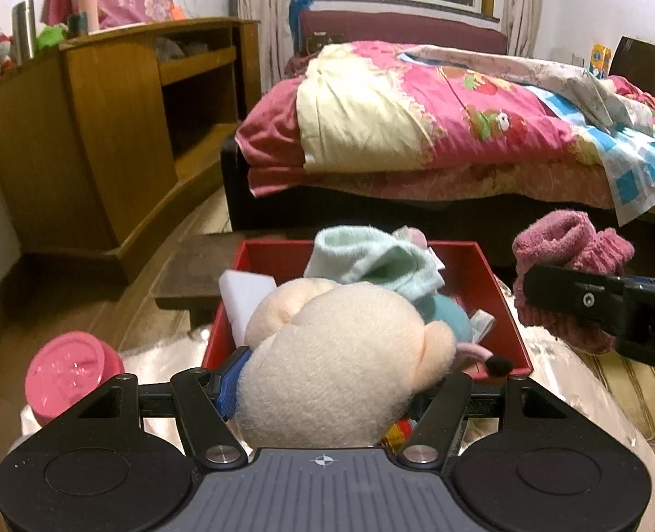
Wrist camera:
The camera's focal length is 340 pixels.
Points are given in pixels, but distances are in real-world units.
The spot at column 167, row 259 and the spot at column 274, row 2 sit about 230 cm from each other.
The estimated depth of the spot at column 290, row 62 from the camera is 219 cm.
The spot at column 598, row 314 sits 9 cm from the camera.
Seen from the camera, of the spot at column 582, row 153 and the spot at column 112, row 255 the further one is the spot at column 112, row 255.
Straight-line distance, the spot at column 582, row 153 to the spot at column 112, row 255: 99 cm.
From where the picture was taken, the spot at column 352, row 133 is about 44 cm away.
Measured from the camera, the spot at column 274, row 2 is 197 cm away.
